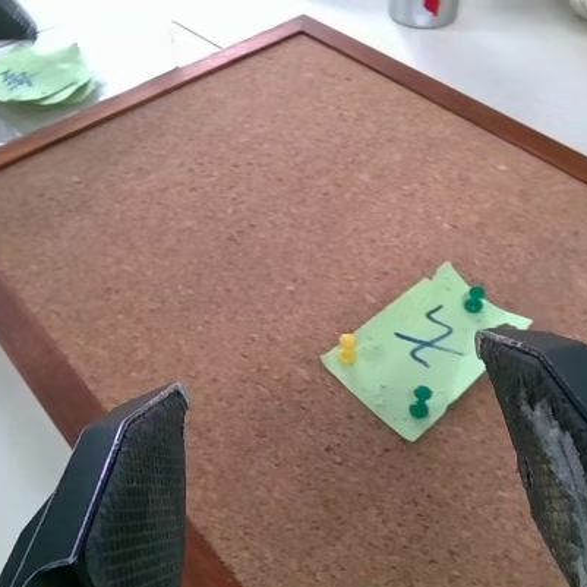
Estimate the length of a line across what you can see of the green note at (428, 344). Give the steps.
True span ≈ 4.9 cm
Opposite edges: (389, 306), (470, 384)
Span in pixels = √((470 - 389)² + (384 - 306)²) = 112 px
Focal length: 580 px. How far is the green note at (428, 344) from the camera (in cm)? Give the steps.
Distance from the camera = focal length × true span / span in pixels = 580 × 4.9 / 112 = 25.4 cm
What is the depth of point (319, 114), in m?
0.346
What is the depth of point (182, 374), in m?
0.237
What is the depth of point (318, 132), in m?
0.335
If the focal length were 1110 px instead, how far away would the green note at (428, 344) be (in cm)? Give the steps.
Distance from the camera = focal length × true span / span in pixels = 1110 × 4.9 / 112 = 48.6 cm
